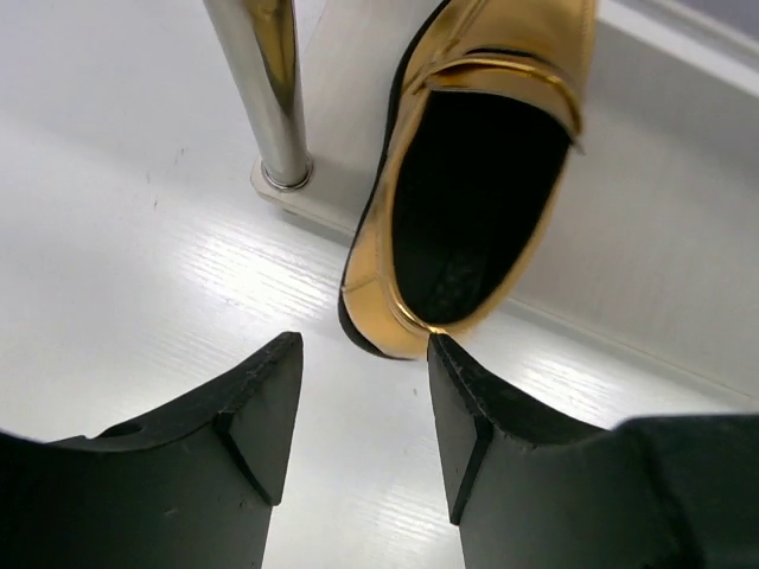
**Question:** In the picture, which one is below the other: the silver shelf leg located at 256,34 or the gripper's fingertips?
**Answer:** The gripper's fingertips.

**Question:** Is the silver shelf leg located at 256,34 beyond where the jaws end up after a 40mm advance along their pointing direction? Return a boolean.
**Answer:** True

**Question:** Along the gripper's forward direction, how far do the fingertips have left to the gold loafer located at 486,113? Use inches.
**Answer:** 4.4in.

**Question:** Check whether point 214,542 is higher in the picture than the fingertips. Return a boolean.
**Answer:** False.

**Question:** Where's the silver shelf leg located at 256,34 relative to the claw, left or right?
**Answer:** Left.

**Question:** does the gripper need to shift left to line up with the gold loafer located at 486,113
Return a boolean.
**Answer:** False

